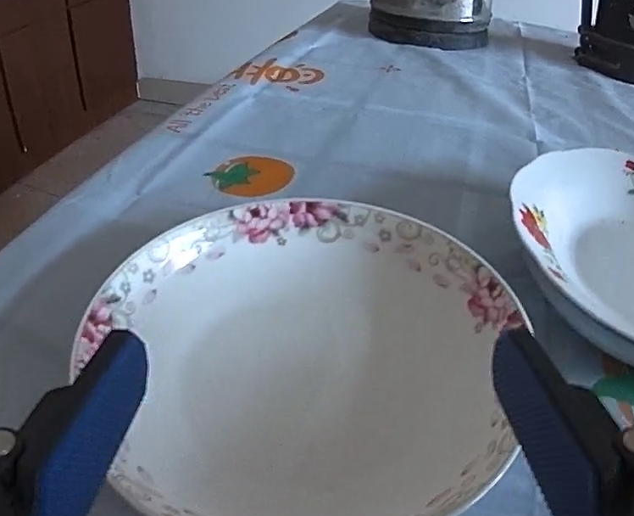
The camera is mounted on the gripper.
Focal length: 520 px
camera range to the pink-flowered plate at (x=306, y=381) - 20.8 cm.
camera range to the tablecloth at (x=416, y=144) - 37.4 cm.
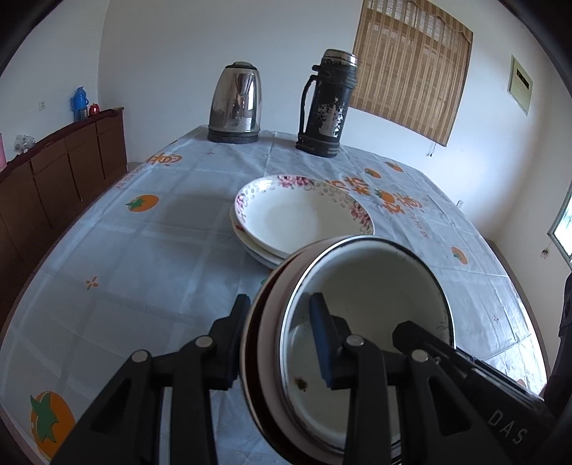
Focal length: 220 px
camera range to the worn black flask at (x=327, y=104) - 49.9 cm.
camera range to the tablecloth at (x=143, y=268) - 21.2 cm.
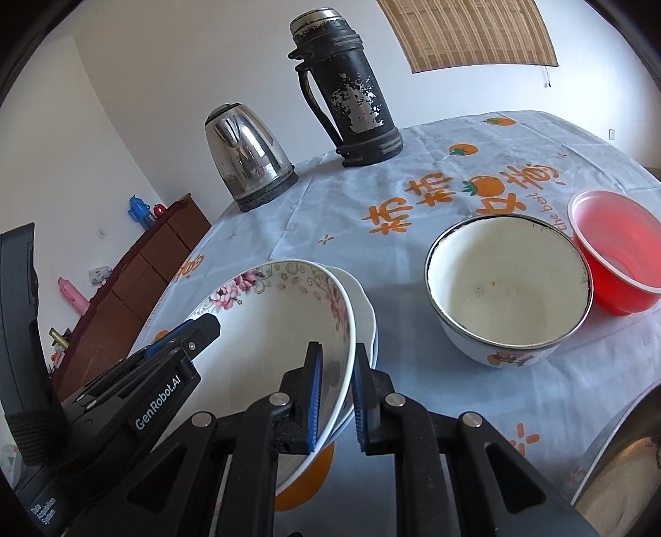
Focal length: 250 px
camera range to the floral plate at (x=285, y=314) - 17.9 cm.
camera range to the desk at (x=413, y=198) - 29.4 cm.
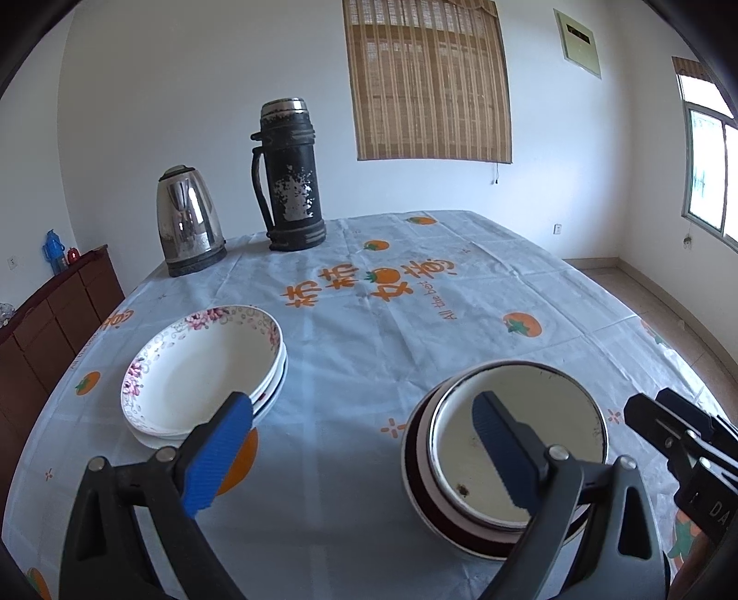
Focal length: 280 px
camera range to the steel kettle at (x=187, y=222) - 52.0 cm.
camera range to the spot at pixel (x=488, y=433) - 9.5 cm.
